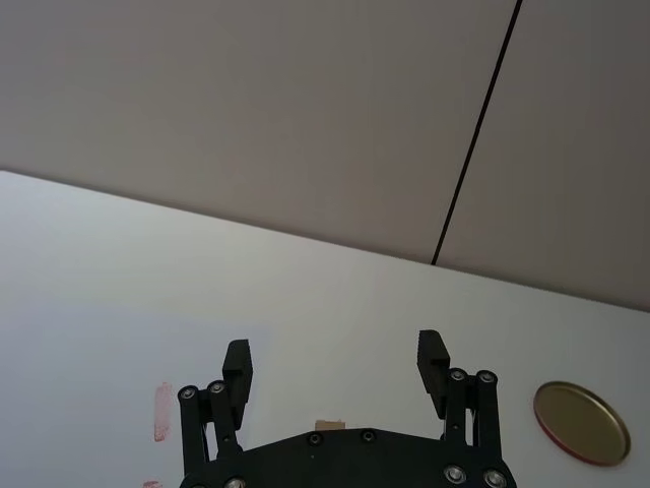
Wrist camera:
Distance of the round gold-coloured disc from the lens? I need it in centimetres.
31.9 cm.
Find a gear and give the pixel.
Not in this picture.
